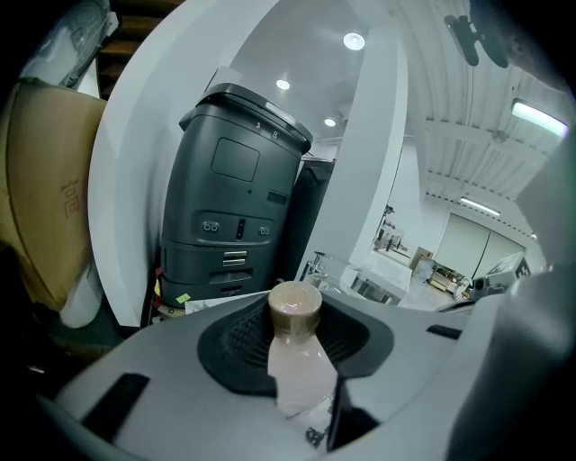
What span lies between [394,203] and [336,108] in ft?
12.967

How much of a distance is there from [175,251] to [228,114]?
0.523 m

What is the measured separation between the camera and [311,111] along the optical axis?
4167 millimetres

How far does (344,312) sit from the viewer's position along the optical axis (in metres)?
0.063

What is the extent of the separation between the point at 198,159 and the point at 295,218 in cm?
66.0

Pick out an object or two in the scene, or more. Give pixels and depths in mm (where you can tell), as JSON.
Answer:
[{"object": "bottle", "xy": [301, 361]}, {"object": "brown cap", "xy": [294, 307], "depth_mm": 78}, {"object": "tall dark machine", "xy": [239, 199], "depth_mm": 489}]

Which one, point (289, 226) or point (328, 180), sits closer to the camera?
point (328, 180)

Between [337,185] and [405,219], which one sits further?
[405,219]

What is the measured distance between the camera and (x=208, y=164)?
0.385 metres

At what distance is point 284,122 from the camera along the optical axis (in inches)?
17.08

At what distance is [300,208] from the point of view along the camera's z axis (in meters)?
0.905

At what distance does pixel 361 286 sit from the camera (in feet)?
2.276

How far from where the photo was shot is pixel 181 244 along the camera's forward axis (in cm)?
41.7

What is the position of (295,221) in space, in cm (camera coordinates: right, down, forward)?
(4.0, -4.1, 90.8)

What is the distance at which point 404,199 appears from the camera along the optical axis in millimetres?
3782

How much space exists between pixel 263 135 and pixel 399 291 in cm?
93.1

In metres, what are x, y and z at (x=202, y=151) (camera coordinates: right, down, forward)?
(-0.287, -0.250, 0.365)

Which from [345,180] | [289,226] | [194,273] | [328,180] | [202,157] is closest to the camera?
[202,157]
